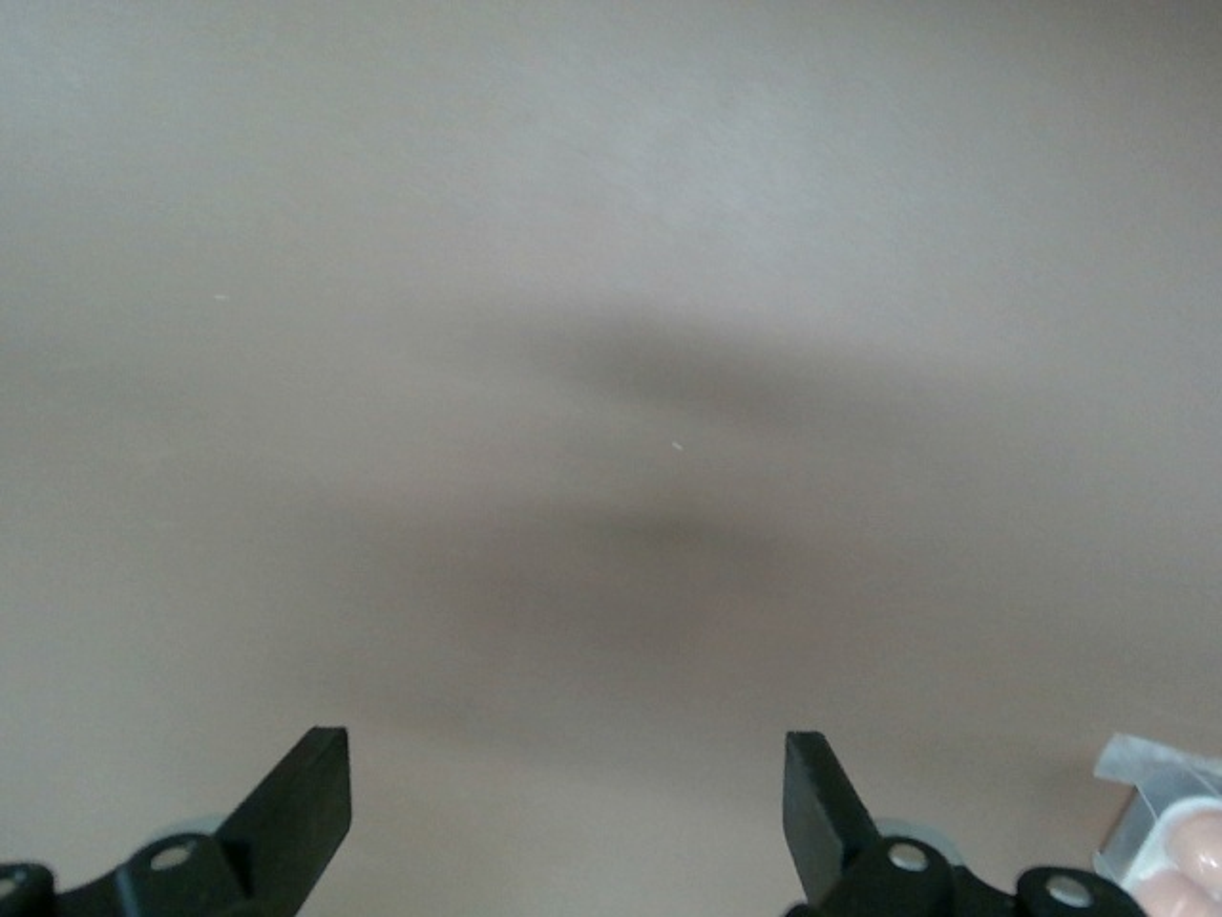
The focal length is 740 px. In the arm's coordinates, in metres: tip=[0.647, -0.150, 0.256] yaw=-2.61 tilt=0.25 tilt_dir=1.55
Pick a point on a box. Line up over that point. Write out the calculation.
Box: at (1152, 763)
Where the gripper would land: (661, 435)
Offset right in the picture: about 0.291 m
Offset up in the picture: about -0.194 m
Picture right, in the arm's axes = (cos(yaw), sin(yaw)) = (cos(-2.61), sin(-2.61)) = (-0.862, -0.507)
Picture up, in the arm's axes = (-sin(yaw), cos(yaw)) = (0.507, -0.862)
Move = offset right * picture right + offset up * picture up = 0.291 * (-0.862, -0.507) + (-0.194) * (0.507, -0.862) = (-0.349, 0.020) m
Target = tip + move = (0.647, -0.150) + (-0.349, 0.020) = (0.298, -0.130) m
Distance to move = sqrt((-0.349)^2 + 0.020^2) = 0.350 m
Lined up before moving (within 0.02 m)? 0.350 >= 0.02, so no
